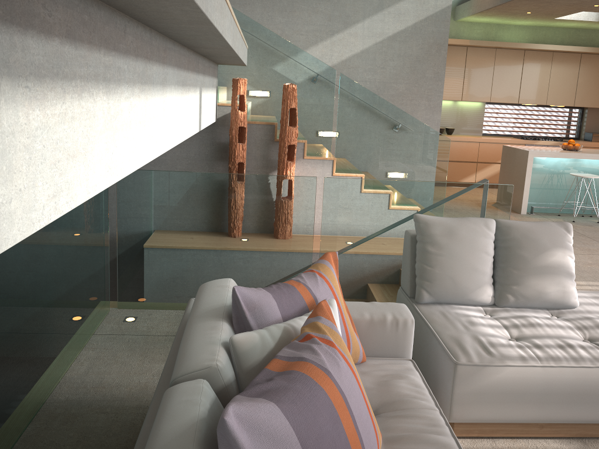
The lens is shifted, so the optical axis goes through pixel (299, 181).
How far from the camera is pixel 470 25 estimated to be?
30.9ft

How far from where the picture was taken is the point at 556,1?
23.4 ft

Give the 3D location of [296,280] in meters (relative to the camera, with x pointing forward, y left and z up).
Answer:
(2.03, 0.01, -0.39)

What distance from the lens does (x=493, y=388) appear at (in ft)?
7.54

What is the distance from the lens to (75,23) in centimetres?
134

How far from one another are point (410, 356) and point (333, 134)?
15.8 feet

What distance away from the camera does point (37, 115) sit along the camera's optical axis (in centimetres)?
114

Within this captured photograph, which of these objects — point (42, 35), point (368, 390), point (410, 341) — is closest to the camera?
point (42, 35)

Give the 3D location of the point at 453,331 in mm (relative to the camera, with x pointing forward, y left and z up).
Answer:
(2565, -765, -748)

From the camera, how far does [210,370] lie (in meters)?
1.47

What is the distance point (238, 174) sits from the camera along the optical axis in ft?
11.4

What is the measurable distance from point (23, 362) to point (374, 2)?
5806 mm

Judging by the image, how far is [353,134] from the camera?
5.61 metres

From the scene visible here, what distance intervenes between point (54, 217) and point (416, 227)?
2.14 metres

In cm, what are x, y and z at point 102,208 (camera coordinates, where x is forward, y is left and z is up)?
(328, 125, -17)

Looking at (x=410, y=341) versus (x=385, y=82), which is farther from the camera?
(x=385, y=82)

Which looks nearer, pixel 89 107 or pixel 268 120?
pixel 89 107

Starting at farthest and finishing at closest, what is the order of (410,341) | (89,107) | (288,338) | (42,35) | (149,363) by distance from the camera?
(149,363), (410,341), (288,338), (89,107), (42,35)

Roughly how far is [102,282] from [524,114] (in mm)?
8846

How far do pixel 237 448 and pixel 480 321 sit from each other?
1948mm

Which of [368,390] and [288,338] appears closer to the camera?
[288,338]

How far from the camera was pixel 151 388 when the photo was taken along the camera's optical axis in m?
2.66

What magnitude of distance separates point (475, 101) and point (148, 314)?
296 inches
